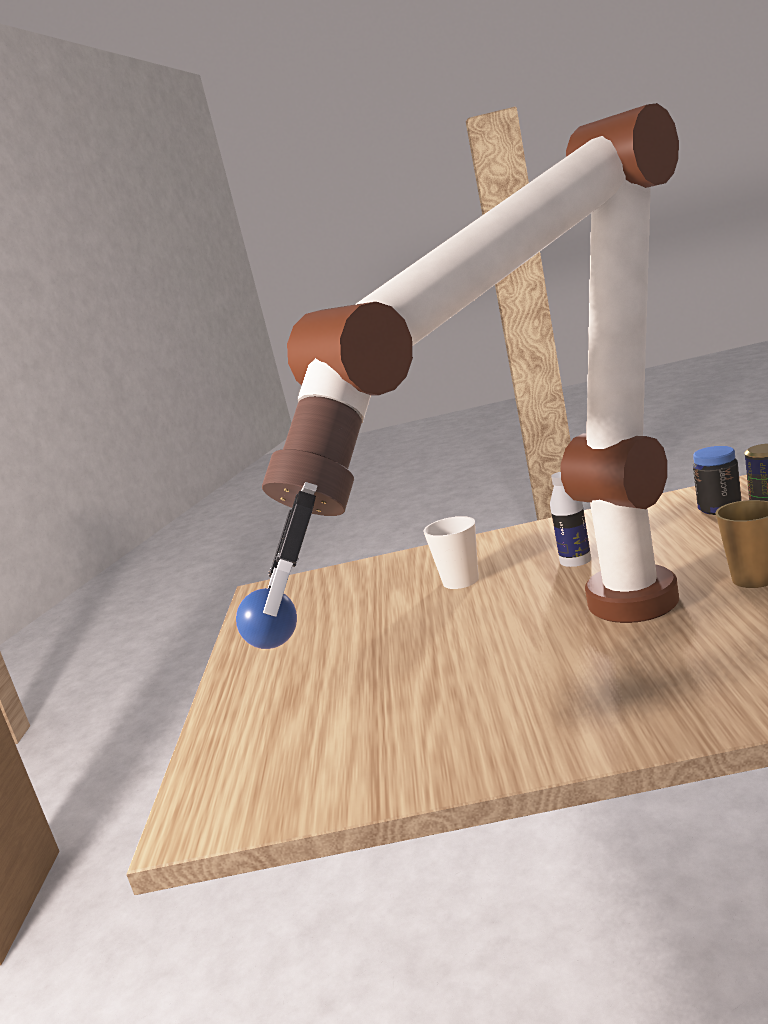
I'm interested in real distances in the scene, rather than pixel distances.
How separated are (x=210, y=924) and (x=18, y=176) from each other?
11.388 feet

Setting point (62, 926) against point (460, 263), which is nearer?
point (460, 263)

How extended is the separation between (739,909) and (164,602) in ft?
8.36

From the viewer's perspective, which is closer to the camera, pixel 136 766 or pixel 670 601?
pixel 670 601

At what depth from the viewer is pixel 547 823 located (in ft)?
5.56

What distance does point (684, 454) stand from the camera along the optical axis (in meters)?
3.74

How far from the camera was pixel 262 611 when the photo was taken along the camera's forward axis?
75.8 centimetres

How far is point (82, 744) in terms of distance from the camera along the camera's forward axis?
96.31 inches

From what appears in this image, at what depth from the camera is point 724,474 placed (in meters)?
1.33

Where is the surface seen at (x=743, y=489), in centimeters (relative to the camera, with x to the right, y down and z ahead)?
(61.8, -3.9, 143.5)

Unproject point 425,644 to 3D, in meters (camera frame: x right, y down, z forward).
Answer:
(0.057, 0.183, 1.155)

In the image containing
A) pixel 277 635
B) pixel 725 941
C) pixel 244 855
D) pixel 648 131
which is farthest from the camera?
pixel 725 941

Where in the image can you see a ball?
(265, 624)

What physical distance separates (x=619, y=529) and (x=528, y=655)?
19.8cm

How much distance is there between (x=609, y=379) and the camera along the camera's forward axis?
1.03 metres

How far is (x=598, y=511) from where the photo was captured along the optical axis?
3.527ft

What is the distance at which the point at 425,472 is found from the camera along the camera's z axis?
174.42 inches

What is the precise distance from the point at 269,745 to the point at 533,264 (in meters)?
2.14
